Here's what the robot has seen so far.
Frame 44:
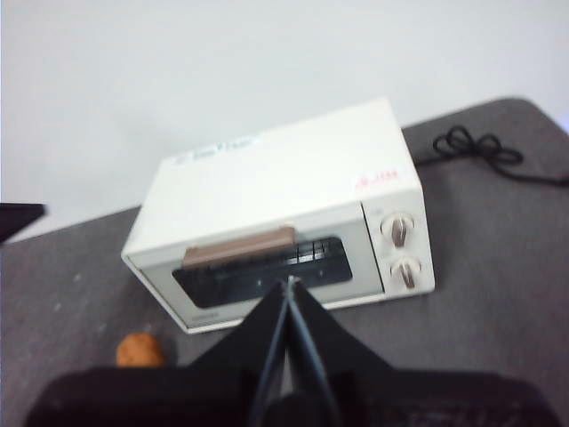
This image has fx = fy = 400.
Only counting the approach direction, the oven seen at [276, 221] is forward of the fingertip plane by 0.30 meters.
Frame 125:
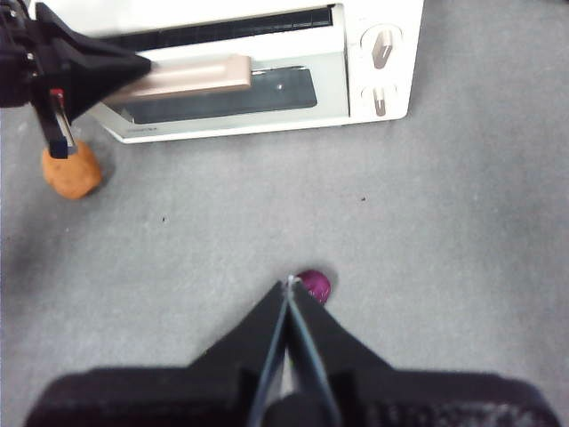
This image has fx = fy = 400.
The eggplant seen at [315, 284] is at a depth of 0.40 meters.
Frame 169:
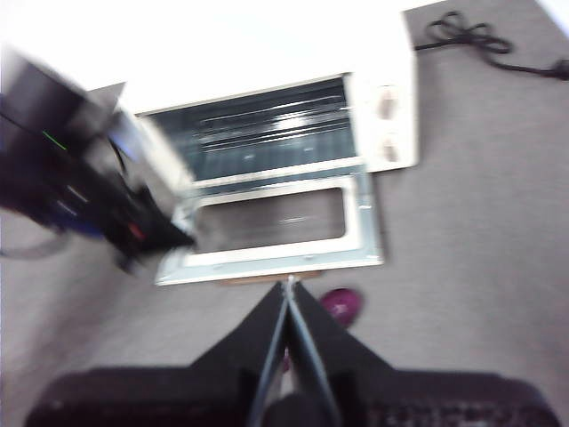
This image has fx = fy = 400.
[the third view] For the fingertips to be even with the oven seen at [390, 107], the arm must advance 0.37 meters.
